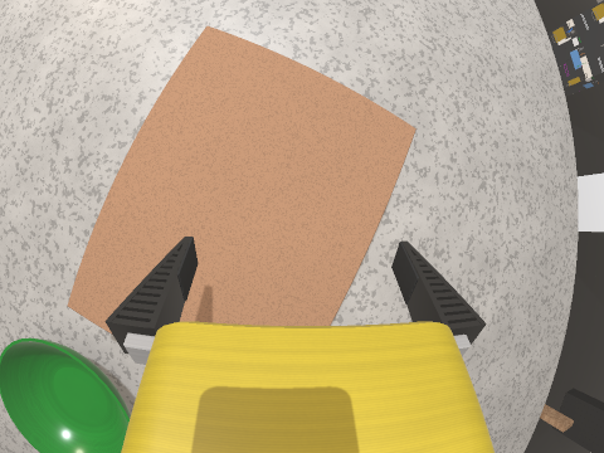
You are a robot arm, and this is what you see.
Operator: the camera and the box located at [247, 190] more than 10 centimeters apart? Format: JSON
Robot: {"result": true}
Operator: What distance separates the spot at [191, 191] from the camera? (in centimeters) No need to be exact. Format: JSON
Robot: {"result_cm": 18}
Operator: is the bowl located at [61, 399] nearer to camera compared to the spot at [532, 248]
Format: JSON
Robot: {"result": true}
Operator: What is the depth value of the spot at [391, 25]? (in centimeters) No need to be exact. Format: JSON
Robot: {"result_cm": 28}
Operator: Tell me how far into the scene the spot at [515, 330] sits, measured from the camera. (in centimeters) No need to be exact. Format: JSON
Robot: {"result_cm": 31}
